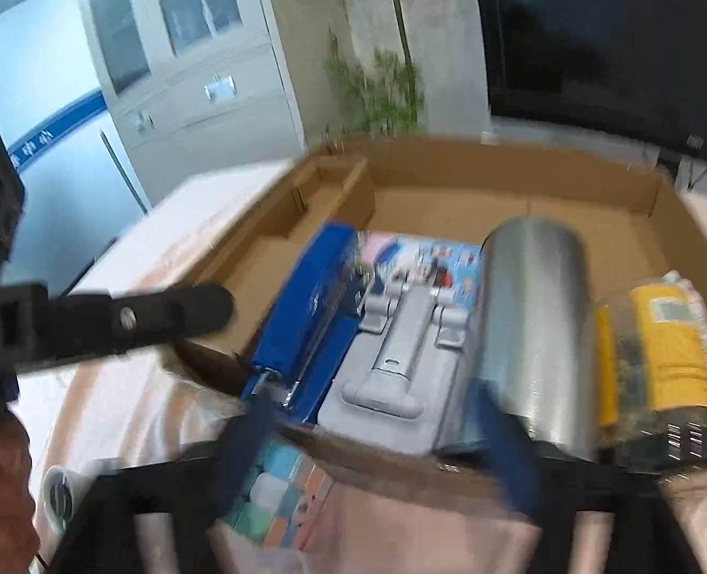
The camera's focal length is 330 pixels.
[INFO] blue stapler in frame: true
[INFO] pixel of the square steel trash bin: not in the image
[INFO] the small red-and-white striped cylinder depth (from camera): not in frame
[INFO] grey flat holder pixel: (399, 371)
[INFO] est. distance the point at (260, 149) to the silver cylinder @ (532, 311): 91.2cm
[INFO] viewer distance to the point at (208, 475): 6.3cm
